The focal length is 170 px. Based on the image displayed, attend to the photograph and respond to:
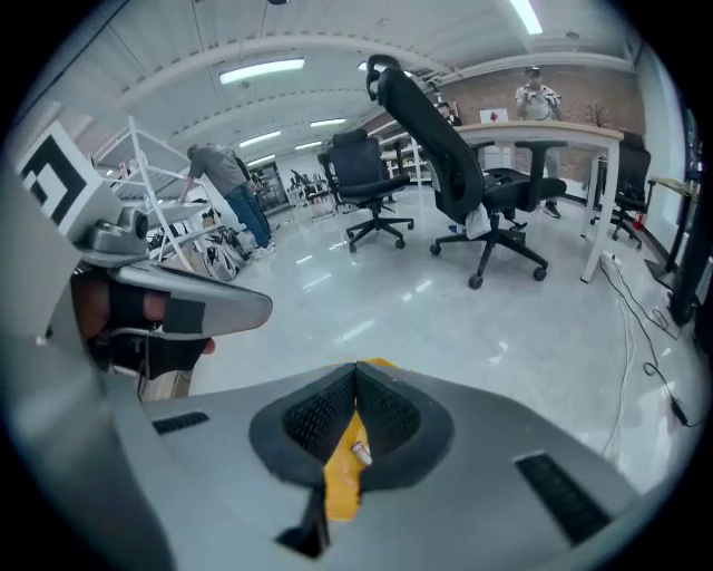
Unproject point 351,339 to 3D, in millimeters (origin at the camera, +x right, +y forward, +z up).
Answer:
(-17, 655, -227)

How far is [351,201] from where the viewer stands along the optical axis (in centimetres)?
113.6

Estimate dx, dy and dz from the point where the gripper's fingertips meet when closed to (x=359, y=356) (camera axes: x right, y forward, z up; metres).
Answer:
(0.020, 0.476, -0.214)

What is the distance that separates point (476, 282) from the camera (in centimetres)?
67.7

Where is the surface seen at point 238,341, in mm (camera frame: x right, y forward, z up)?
(-633, 779, -319)

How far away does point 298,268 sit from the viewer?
136.5cm

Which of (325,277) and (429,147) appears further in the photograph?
(325,277)

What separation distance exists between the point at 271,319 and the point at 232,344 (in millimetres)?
264

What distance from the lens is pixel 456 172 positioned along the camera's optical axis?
1.884 ft

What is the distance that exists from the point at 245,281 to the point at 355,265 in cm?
110.7

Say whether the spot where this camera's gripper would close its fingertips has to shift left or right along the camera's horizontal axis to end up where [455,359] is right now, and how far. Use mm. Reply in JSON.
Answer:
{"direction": "right", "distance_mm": 332}

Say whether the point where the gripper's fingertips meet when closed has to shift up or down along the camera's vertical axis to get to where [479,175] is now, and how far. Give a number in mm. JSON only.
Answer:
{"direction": "up", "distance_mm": 449}

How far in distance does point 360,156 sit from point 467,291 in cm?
151.0

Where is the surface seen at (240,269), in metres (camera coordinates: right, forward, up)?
(-1.382, 1.778, 0.164)

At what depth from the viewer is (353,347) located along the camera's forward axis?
2.037 feet

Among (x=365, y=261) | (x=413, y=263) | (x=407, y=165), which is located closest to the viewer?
(x=413, y=263)

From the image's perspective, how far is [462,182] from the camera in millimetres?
569

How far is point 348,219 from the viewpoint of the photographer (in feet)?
7.671

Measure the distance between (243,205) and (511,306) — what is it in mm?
2498

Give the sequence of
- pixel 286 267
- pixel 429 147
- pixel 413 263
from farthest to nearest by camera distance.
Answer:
1. pixel 286 267
2. pixel 413 263
3. pixel 429 147

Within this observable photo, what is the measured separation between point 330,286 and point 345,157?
1.296 meters

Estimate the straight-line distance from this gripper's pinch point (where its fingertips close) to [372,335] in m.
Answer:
0.567

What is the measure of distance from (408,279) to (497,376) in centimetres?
60.6

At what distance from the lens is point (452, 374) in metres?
0.440

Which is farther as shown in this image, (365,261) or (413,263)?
(365,261)

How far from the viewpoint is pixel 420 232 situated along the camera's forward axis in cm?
136.5
